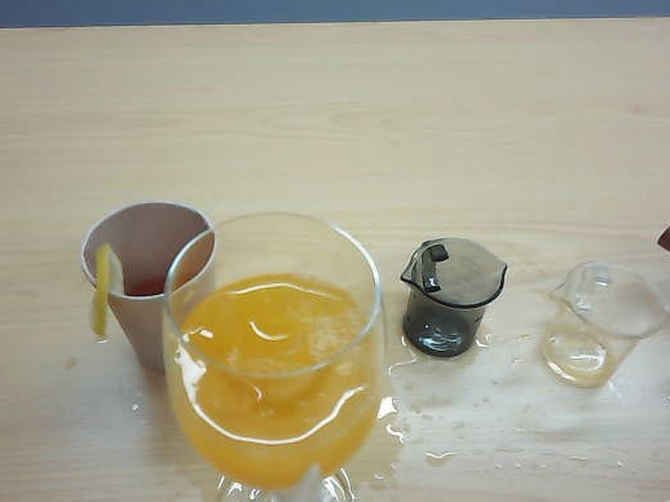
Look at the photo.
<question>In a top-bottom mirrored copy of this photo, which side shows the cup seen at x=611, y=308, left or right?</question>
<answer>Right.</answer>
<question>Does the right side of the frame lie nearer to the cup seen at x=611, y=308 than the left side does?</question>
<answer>Yes.</answer>
